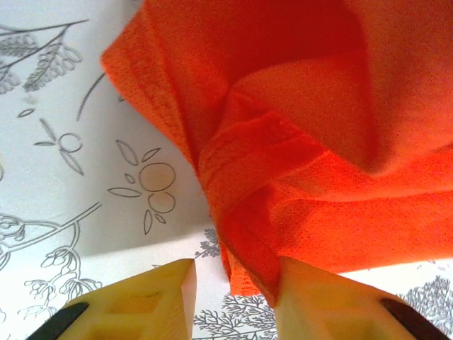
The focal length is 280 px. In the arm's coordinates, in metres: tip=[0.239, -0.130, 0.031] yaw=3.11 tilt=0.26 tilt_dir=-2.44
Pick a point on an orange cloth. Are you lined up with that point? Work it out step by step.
Orange cloth: pixel (306, 109)
Spot straight below the gripper: (226, 249)
Gap right in the image ≈ 0.024 m
Gap up in the image ≈ 0.053 m
Image right, in the arm's axes = (cos(yaw), sin(yaw)) = (cos(3.11), sin(3.11)) = (-1.000, 0.032)
Image up, in the arm's axes = (-sin(yaw), cos(yaw)) = (-0.032, -1.000)
Move = gap right × image right + gap up × image up = 0.024 × (-1.000, 0.032) + 0.053 × (-0.032, -1.000) = (-0.026, -0.052) m
Goal = tip + move = (0.239, -0.130) + (-0.026, -0.052) = (0.213, -0.182) m
Length of the move = √((-0.026)² + (-0.052)²) = 0.058 m
Lined up (within 0.02 m)? 0.058 ≥ 0.02, so no
